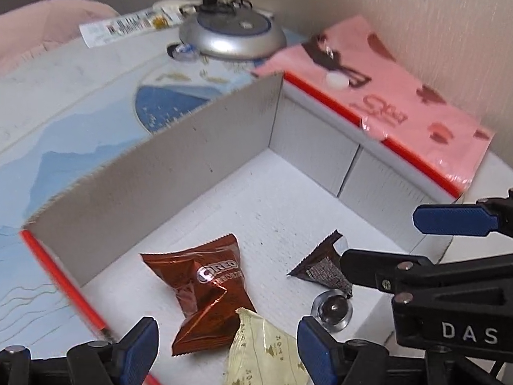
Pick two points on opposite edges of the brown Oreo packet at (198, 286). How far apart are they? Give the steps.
Actual span ≈ 7.5 cm
Edges: (189, 249), (214, 347)
Apparent span = √((214 - 189)² + (347 - 249)²) = 101 px
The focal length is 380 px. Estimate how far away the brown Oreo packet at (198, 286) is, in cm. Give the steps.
Distance = focal length · actual span / apparent span = 380 · 7.5 / 101 = 28.2 cm
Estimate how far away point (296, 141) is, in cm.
39.1
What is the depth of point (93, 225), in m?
0.278
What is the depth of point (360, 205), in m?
0.380
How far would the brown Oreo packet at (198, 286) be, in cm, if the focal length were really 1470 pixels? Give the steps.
Distance = focal length · actual span / apparent span = 1470 · 7.5 / 101 = 109.2 cm
